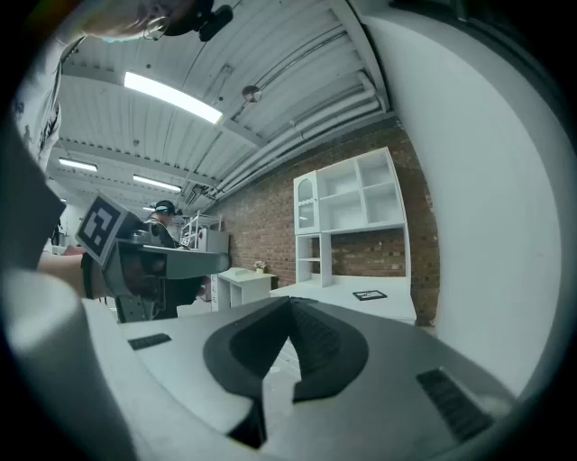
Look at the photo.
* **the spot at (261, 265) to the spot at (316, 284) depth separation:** 0.8 metres.
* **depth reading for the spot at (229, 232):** 3.1 metres.
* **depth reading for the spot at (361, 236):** 1.3 metres.
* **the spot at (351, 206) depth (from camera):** 1.3 metres.
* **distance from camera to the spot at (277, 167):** 2.3 metres.
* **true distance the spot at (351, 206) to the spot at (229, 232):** 2.7 metres.
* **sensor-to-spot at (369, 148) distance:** 1.3 metres.
